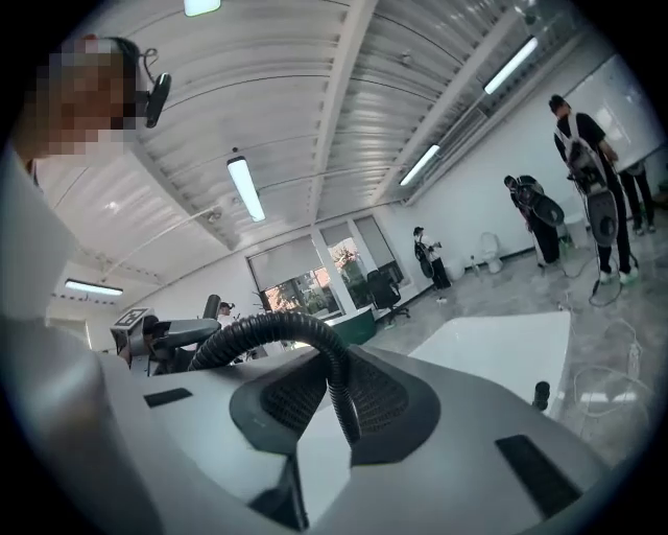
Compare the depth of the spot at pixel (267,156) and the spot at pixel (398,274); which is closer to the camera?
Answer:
spot at pixel (267,156)
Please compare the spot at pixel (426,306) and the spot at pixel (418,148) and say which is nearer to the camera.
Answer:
spot at pixel (418,148)
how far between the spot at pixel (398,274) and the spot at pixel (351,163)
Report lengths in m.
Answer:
2.93
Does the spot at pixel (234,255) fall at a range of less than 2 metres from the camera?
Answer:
No
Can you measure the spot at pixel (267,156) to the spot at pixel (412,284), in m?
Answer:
4.04
